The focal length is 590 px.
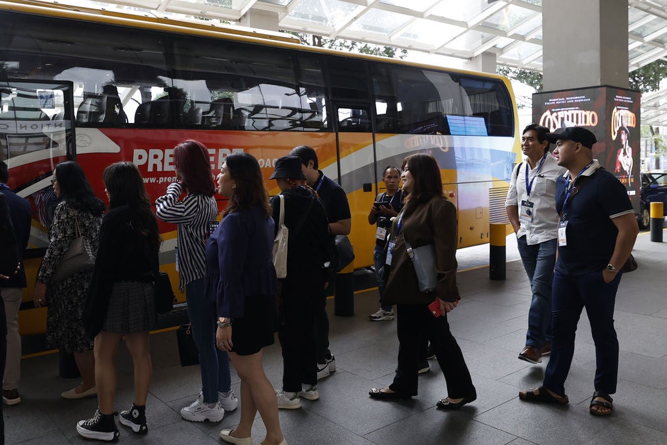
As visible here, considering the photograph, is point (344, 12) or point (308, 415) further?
point (344, 12)

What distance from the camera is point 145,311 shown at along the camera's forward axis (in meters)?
3.58

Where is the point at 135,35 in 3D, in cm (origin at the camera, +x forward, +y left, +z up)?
(564, 203, 190)

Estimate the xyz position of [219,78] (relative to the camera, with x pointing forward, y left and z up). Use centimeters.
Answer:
(630, 129, 160)

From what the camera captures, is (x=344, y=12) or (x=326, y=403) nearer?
(x=326, y=403)

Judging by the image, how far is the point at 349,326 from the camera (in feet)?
21.0

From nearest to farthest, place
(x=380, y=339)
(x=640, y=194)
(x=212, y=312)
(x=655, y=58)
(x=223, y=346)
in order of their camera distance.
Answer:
1. (x=223, y=346)
2. (x=212, y=312)
3. (x=380, y=339)
4. (x=640, y=194)
5. (x=655, y=58)

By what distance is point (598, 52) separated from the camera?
8.66m

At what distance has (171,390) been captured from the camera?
4573mm

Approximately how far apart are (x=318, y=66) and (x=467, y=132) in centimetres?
325

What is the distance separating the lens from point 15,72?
15.8 feet

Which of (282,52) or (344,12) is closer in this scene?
(282,52)

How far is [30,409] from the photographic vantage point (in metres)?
4.13

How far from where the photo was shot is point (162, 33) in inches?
230

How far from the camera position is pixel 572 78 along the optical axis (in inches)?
353

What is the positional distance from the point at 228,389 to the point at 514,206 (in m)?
3.06

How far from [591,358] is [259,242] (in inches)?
141

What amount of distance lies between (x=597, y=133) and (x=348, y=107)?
11.6ft

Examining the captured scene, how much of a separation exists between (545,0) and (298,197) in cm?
683

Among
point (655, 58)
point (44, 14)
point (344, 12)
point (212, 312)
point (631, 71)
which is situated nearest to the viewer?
point (212, 312)

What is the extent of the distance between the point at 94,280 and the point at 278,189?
3625 millimetres

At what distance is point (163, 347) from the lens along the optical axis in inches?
224

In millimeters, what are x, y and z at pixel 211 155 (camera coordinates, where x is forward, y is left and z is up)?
(6329, 1377, 749)
